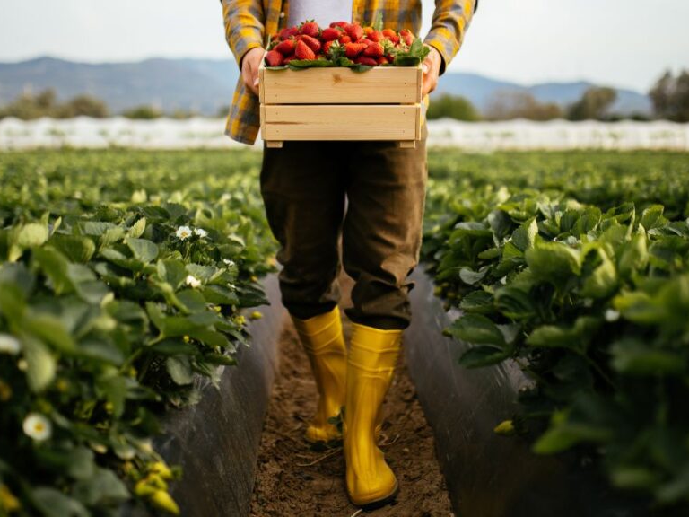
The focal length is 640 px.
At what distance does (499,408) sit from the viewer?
2080mm

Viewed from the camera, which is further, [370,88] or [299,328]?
[299,328]

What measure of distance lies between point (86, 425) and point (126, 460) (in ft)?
0.65

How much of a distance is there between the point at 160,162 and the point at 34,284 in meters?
13.6

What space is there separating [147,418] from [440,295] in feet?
7.35

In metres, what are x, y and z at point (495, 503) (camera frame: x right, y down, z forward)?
(0.43, 0.69, 1.81)

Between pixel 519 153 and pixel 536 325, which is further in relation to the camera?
pixel 519 153

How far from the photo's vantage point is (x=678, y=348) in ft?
3.83

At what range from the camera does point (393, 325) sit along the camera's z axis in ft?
7.98

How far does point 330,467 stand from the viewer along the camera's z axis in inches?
105

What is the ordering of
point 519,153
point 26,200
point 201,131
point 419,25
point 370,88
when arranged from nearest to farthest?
1. point 370,88
2. point 419,25
3. point 26,200
4. point 519,153
5. point 201,131

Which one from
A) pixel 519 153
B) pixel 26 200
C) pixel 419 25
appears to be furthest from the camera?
pixel 519 153

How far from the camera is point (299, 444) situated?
114 inches

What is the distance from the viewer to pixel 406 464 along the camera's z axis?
2679 mm

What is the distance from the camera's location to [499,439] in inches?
77.5

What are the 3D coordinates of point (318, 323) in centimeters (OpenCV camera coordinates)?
(-11, 28, 272)

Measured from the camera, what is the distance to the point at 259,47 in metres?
2.29

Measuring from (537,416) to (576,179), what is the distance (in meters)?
5.75

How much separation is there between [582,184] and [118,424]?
5.18 meters

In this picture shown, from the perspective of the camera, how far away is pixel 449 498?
7.65 feet

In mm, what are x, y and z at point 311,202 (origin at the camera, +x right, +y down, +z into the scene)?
(-125, -214, 2438)

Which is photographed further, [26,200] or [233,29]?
[26,200]

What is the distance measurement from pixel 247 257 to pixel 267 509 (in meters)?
1.20
